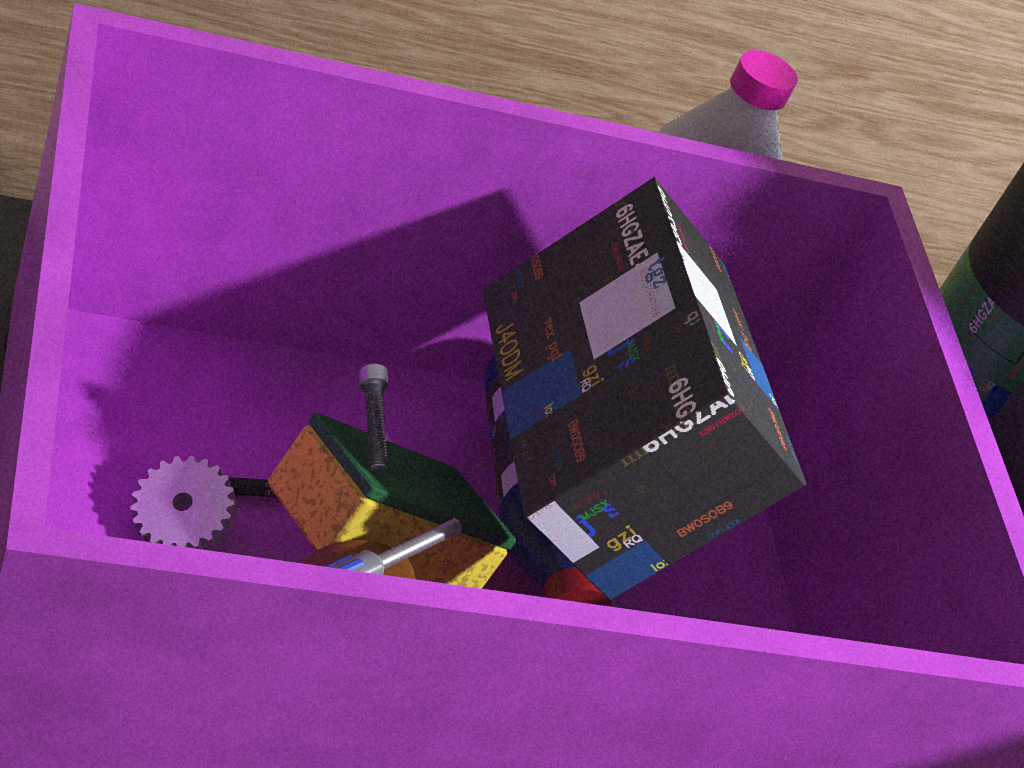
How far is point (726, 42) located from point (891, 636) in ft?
1.993

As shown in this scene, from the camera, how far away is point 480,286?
919 millimetres

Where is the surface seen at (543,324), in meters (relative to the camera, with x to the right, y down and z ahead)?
(0.014, -0.026, 0.816)

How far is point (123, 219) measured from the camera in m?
0.868

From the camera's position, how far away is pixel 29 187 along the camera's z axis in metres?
1.347

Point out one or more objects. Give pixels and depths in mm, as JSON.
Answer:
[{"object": "sponge", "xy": [387, 502], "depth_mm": 774}, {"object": "box", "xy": [635, 393], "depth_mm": 746}]

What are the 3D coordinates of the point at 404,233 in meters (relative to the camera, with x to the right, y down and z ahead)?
(-0.051, -0.072, 0.890)

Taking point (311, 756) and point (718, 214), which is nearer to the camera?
point (311, 756)

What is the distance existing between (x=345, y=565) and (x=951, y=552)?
0.259m

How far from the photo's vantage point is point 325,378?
93.0 cm

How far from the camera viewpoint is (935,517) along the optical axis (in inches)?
31.89

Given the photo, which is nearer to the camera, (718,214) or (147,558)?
(147,558)

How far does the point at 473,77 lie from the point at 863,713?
726mm

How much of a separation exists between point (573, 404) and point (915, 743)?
0.623 ft

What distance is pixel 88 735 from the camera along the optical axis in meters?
0.662

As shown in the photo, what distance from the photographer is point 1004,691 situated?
0.696m

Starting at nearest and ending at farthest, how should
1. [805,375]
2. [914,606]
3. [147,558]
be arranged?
[147,558], [914,606], [805,375]

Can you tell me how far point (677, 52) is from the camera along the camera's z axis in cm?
132.4
